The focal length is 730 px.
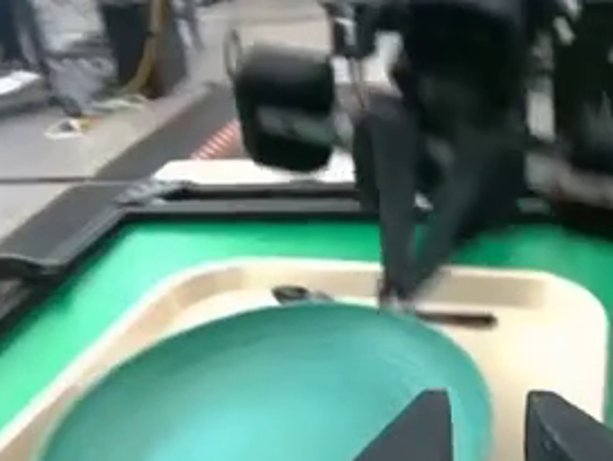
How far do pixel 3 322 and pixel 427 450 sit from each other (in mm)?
631

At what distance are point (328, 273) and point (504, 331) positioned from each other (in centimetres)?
15.8

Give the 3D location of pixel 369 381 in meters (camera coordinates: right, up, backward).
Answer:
(0.042, -0.099, -0.474)

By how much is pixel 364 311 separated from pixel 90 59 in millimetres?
4938

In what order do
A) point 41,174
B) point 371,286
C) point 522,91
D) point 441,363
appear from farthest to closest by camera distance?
point 41,174 > point 371,286 > point 441,363 > point 522,91

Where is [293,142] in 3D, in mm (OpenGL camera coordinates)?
(-5, 39, -337)

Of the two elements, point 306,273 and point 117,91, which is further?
point 117,91

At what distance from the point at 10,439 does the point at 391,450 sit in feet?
1.448

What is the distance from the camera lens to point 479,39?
0.280m

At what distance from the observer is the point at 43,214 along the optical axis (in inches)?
128.17

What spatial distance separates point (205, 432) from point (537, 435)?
0.406m

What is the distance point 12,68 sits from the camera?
5.146m

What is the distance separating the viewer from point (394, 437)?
0.085 m

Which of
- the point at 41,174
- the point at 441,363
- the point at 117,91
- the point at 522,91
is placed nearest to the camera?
the point at 522,91

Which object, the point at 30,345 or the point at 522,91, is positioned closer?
the point at 522,91

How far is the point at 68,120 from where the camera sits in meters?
4.508

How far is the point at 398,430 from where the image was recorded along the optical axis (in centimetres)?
8.7

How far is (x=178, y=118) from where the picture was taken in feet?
14.019

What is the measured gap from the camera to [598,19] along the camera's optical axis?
0.978 m

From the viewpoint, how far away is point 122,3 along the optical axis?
468.5 cm

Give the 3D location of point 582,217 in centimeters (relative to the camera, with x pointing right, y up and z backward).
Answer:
(12.2, 0.6, -30.9)

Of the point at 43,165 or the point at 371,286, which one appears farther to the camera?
the point at 43,165

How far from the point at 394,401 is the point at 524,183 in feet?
0.646
